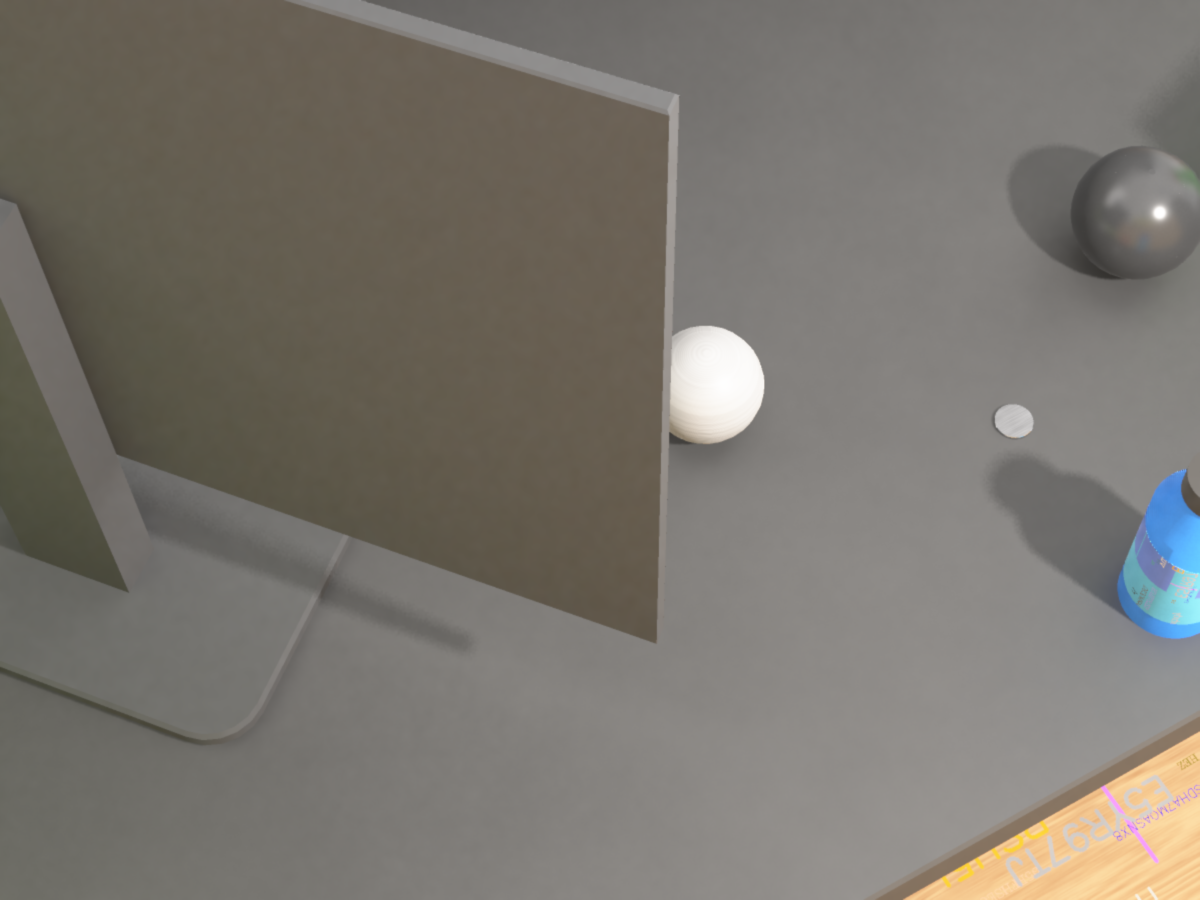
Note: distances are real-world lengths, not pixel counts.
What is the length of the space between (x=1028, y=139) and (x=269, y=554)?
459 mm

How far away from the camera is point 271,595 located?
1.02 metres

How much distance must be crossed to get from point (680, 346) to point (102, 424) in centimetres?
27.3

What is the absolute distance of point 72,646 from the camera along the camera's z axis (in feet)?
3.32

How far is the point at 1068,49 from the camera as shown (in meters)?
1.20

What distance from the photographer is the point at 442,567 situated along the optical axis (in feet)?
3.06

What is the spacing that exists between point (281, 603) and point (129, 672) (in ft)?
0.25

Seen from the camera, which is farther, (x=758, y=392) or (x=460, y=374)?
(x=758, y=392)

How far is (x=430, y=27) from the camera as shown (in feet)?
2.08

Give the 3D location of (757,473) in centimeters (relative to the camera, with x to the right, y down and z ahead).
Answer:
(7.6, 1.1, 106.5)

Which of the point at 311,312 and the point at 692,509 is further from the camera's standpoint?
the point at 692,509

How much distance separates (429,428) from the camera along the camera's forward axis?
2.725 feet

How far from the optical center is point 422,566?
1041 millimetres

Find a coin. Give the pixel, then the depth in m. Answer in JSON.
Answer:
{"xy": [1013, 421], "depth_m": 1.076}

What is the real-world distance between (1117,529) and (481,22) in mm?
448

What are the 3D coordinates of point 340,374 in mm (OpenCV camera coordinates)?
(-97, -28, 822)

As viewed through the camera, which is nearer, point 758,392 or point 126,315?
point 126,315

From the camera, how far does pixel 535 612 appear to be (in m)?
1.03
